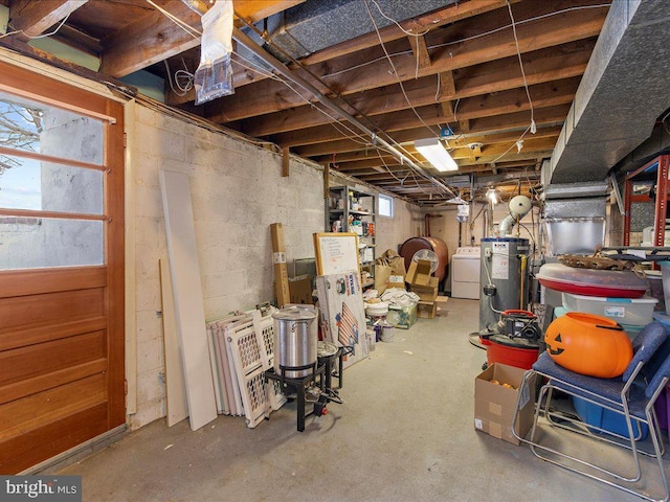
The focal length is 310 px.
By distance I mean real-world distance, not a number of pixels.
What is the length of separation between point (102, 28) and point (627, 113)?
3.10m

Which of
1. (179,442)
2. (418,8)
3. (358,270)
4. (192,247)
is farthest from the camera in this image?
(358,270)

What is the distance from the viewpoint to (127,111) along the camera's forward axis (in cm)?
203

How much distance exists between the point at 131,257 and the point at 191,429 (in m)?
1.23

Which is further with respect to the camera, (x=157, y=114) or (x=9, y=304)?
(x=157, y=114)

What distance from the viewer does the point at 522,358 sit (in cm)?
258

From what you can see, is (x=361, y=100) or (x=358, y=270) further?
(x=358, y=270)

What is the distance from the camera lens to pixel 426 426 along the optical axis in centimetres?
218

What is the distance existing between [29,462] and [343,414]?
1819mm

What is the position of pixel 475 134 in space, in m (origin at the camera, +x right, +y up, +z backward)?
(1.32, 1.10, -2.94)

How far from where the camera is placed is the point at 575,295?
7.36 ft

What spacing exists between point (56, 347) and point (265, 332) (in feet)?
4.23

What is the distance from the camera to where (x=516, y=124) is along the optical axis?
107 inches

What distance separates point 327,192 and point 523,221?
5.48 meters

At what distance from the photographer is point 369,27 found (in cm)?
146

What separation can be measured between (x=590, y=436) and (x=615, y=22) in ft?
7.72

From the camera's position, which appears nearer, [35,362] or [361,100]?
[35,362]

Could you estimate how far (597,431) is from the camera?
2.11 metres

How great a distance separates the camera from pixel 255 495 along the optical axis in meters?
1.59

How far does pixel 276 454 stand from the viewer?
1899mm

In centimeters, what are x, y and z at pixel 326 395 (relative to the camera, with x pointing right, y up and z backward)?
(-7, -108, -234)

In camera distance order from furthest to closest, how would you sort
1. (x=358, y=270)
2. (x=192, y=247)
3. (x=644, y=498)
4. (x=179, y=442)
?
1. (x=358, y=270)
2. (x=192, y=247)
3. (x=179, y=442)
4. (x=644, y=498)

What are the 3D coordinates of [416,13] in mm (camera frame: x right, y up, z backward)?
(351, 1030, -1352)
